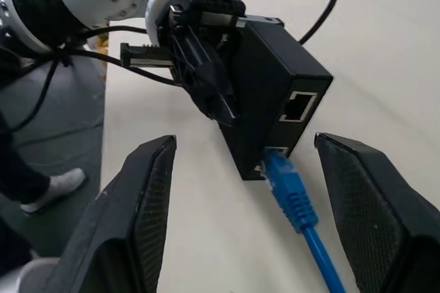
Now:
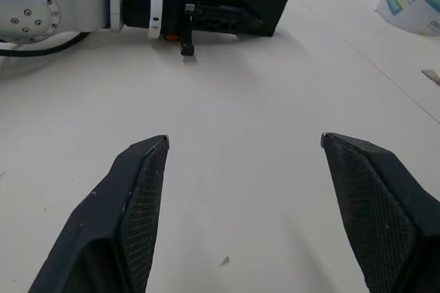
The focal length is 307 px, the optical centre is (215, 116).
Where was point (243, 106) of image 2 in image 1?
[348, 114]
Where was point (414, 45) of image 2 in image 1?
out of view
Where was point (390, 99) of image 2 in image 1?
out of view
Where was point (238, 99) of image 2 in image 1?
[342, 108]
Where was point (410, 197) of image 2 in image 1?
on the gripper
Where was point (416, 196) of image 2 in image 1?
on the gripper
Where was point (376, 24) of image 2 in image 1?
out of view
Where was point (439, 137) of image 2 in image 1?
out of view
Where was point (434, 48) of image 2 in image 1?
out of view
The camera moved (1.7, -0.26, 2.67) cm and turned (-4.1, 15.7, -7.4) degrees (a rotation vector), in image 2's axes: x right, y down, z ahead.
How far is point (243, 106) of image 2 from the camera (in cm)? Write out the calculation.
Match in image 1: (348, 114)
Lens distortion: small
Without the rotation = (348, 114) rotated by (4.1, -15.7, 7.4) degrees = (258, 104)
Disparity in x = 258 - 243 = 15 px
Pixels from centre = 258 - 215 = 43 px
Depth = (focal length * move right - pixels from centre * move ahead) / disparity = (307 * 1.7 - 43 * 2.67) / 15 = (521.9 - 114.81) / 15 = 407.09 / 15 = 27.1 cm
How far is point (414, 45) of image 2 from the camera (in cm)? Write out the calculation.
Match in image 1: out of view, so can't triangulate
Depth by eye ~ 37.0 cm
